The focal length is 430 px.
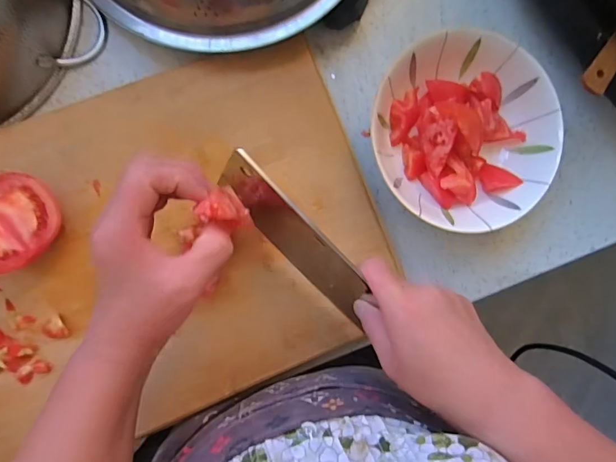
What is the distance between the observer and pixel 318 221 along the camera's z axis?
1.286 feet

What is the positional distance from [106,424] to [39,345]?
0.520 ft

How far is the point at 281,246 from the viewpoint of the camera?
396 mm

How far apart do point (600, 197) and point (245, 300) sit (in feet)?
1.300

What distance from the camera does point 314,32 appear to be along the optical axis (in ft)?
1.343

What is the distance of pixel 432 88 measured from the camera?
0.395m

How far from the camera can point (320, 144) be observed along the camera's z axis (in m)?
0.394

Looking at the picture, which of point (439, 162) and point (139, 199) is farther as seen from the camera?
point (439, 162)

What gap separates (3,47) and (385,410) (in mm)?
418

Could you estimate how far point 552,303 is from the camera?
1312 millimetres

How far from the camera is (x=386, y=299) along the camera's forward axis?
0.949 feet

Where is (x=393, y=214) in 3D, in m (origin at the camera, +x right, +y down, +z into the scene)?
(0.087, -0.017, 0.425)

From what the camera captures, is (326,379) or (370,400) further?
(326,379)

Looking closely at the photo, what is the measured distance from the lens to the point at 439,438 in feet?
0.853

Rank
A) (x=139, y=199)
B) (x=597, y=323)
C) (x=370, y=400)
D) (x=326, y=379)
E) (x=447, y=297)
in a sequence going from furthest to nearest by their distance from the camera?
(x=597, y=323) → (x=326, y=379) → (x=370, y=400) → (x=447, y=297) → (x=139, y=199)

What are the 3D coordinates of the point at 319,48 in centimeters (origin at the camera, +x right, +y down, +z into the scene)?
(1.2, -17.8, 41.5)

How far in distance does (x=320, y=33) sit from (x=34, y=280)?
0.341 metres

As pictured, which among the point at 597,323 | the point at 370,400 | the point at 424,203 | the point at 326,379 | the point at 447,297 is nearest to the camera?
the point at 447,297

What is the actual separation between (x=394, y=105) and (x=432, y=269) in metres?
0.169

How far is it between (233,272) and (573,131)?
1.250 ft

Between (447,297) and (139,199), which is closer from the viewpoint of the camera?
(139,199)

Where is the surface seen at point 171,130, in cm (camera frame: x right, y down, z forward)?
(-12.0, -8.9, 38.7)

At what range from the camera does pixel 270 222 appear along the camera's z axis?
39.2cm
